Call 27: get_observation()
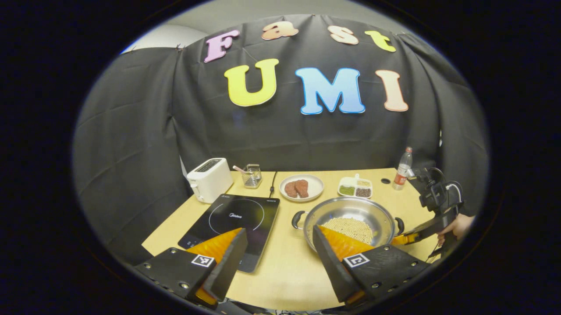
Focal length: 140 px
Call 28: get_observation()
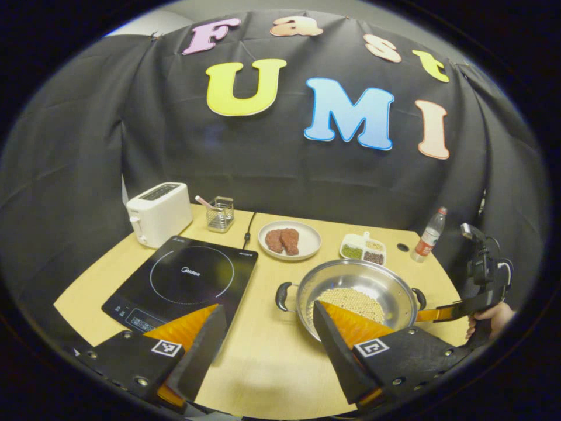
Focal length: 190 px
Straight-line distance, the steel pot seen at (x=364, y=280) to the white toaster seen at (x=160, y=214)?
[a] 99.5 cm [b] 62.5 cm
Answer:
b
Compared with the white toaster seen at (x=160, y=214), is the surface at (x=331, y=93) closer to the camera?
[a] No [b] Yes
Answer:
a
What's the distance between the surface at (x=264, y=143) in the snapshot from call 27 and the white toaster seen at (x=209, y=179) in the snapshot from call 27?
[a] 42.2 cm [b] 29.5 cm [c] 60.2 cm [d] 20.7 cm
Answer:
a
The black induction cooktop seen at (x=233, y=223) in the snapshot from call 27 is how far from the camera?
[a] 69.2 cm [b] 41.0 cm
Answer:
b
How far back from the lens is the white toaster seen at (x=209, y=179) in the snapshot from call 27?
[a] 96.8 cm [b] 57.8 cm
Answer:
b
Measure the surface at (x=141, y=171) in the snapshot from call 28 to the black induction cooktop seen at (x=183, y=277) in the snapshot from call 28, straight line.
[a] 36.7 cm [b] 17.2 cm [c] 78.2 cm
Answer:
c
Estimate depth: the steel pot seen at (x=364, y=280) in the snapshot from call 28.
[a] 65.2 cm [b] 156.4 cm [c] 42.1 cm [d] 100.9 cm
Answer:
c
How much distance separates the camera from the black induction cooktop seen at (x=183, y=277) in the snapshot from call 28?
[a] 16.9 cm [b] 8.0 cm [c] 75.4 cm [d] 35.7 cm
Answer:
d
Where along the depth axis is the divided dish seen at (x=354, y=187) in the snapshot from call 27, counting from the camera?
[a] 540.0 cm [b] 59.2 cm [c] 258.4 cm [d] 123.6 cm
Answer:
b
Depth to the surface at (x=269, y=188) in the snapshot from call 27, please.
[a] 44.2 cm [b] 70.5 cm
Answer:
b
